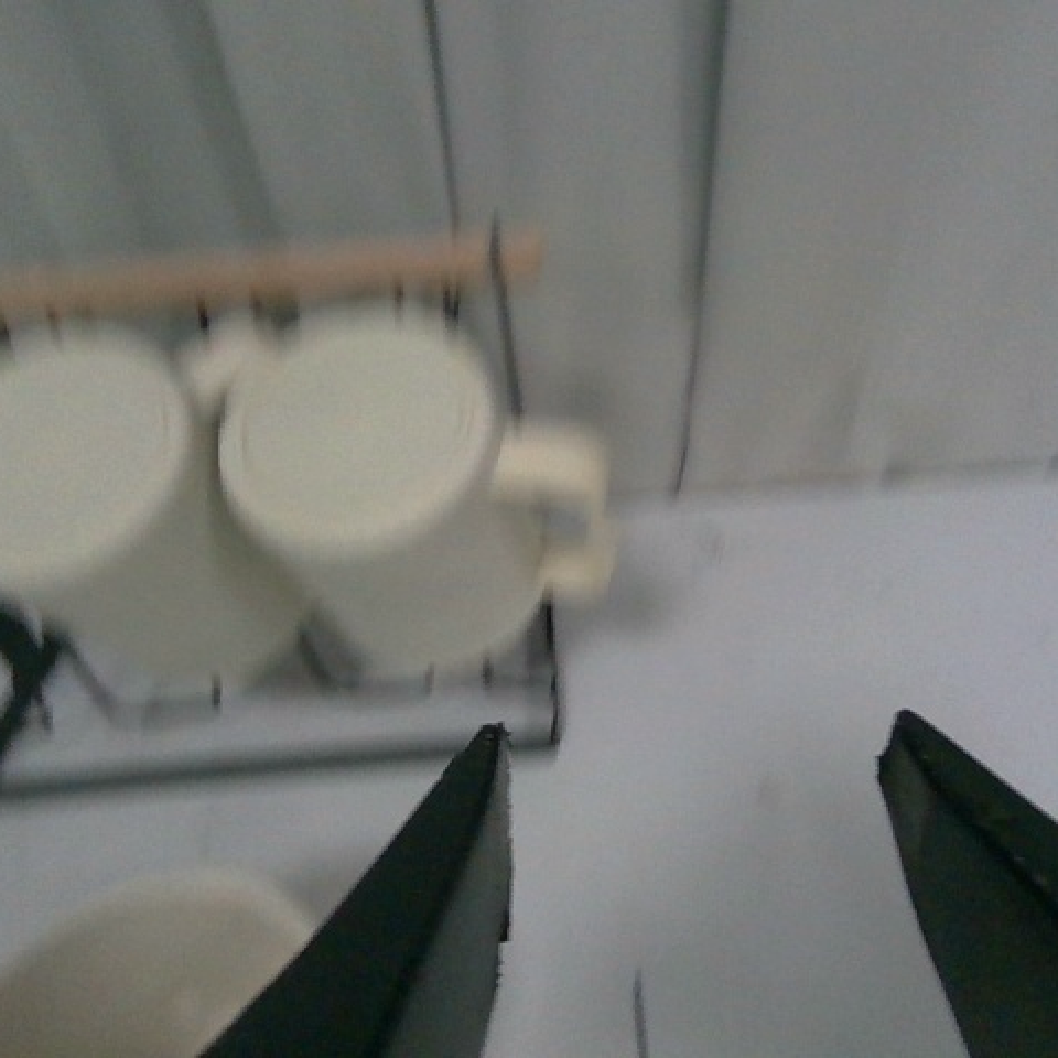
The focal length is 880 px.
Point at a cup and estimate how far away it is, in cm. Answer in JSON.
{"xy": [375, 468], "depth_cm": 23.5}
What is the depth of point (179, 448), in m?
0.237
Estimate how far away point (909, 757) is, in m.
0.092
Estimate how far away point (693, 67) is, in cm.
29.0
